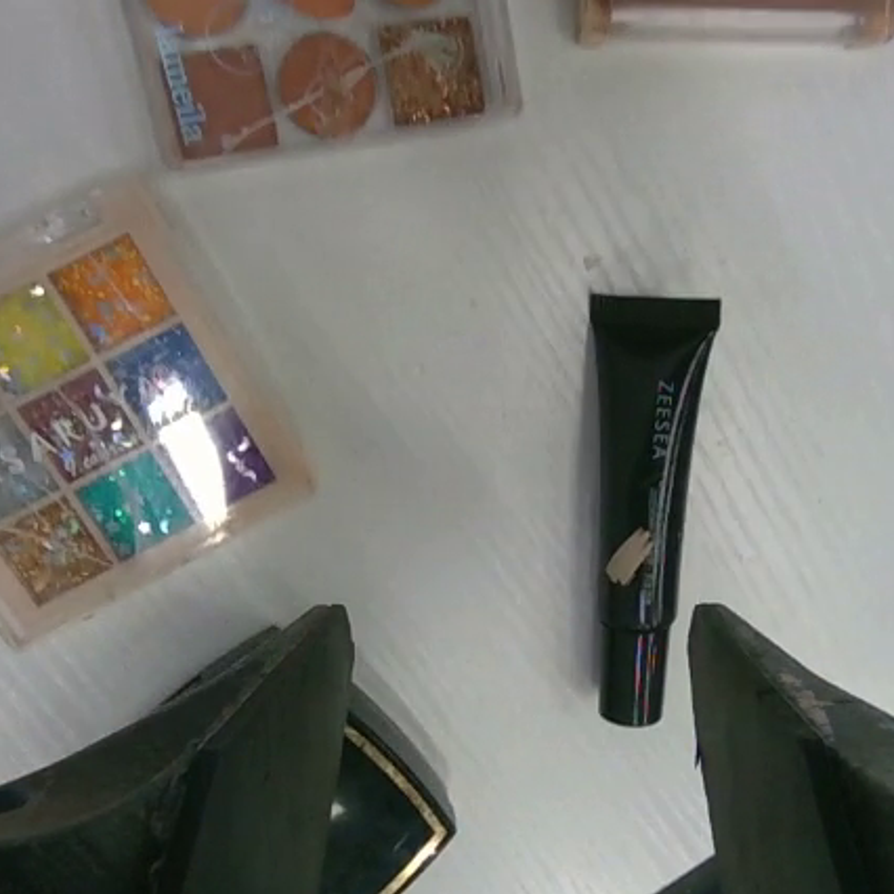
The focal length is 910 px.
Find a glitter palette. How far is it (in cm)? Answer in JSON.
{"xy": [278, 74], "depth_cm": 17.3}
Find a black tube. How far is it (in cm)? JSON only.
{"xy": [649, 330], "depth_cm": 19.0}
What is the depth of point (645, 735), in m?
0.230
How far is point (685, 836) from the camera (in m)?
0.240
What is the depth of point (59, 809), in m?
0.069
